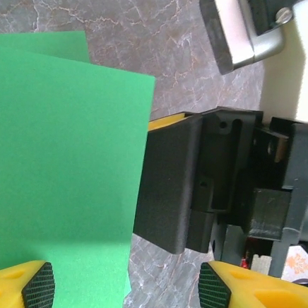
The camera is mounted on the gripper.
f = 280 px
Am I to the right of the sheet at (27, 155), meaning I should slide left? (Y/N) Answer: Y.
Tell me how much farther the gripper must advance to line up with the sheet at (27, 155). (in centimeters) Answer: 0.7 centimeters in the pointing direction.
